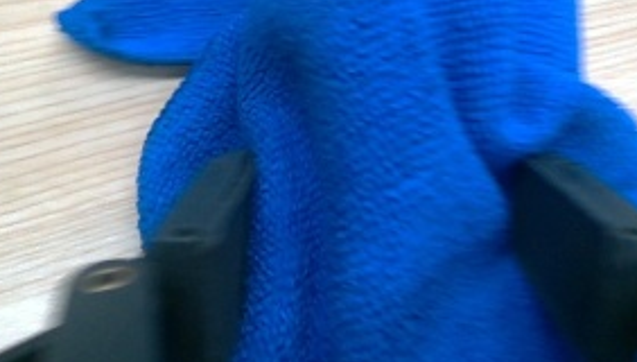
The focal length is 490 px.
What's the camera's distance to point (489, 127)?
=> 9 cm
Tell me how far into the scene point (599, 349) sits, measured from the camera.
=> 7 cm
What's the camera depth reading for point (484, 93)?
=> 9 cm
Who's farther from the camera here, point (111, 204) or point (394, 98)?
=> point (111, 204)
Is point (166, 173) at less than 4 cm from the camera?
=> no
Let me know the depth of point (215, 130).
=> 10 cm
